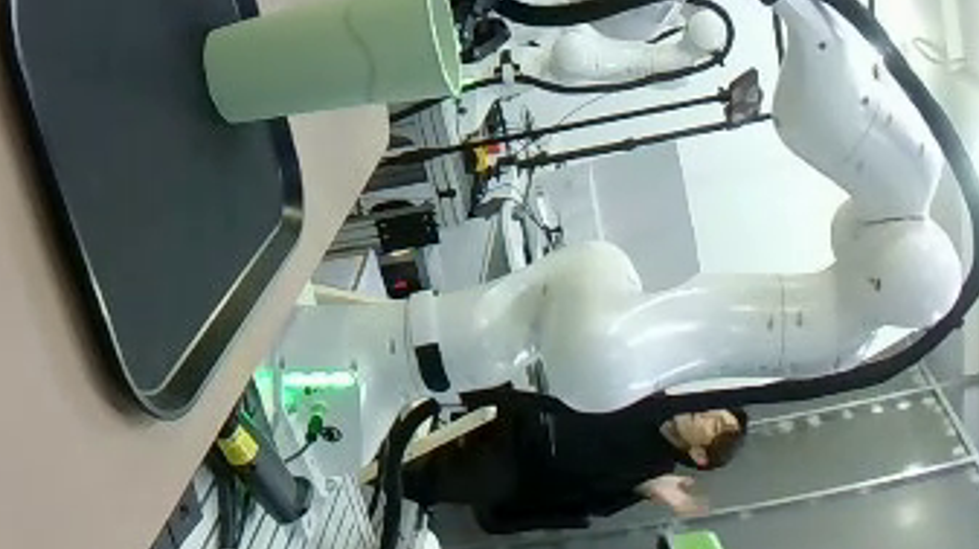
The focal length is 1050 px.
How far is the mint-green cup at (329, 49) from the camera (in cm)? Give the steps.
Actual span ~ 6.9 cm
Edges: (320, 1), (341, 106)
Span in pixels = sqrt((341 - 320)**2 + (106 - 1)**2) = 107 px
Depth = focal length * actual span / span in pixels = 1050 * 6.9 / 107 = 67.7 cm
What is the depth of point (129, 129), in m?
0.564
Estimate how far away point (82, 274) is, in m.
0.478
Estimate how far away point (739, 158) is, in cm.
330.8
